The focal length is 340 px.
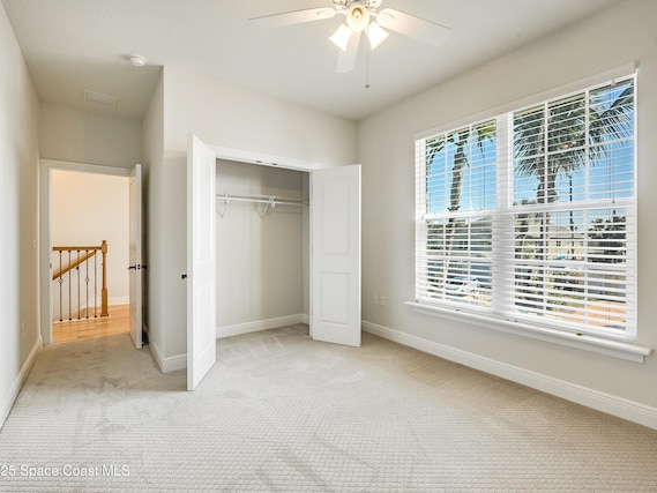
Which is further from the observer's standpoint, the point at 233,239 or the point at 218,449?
the point at 233,239

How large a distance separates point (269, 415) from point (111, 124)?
13.6 ft

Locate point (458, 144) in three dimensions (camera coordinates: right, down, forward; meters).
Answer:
(1.31, -1.02, 3.34)

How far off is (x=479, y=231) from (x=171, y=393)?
3016 millimetres

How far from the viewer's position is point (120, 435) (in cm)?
215

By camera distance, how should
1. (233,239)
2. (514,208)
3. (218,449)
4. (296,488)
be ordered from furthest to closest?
(233,239), (514,208), (218,449), (296,488)

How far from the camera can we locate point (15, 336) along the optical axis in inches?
112

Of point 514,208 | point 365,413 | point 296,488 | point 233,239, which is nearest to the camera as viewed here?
point 296,488

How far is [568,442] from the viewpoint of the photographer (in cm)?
197

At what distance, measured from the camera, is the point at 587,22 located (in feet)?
7.80

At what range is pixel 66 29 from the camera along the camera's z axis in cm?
269

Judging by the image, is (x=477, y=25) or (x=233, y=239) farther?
(x=233, y=239)

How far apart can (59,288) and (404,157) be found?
6133mm

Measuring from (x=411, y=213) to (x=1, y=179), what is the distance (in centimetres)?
348

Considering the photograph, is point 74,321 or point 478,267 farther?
point 74,321

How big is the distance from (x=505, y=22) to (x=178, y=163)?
2.99m

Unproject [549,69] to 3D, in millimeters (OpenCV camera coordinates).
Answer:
(1750, -1398, 2608)

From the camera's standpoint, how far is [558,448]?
1920mm

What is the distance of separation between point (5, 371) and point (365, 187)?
12.3 ft

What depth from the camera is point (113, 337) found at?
173 inches

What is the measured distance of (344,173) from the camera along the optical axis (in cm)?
393

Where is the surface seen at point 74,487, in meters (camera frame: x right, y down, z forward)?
(-1.23, 1.18, 1.71)

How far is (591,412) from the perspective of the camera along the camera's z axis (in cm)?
230
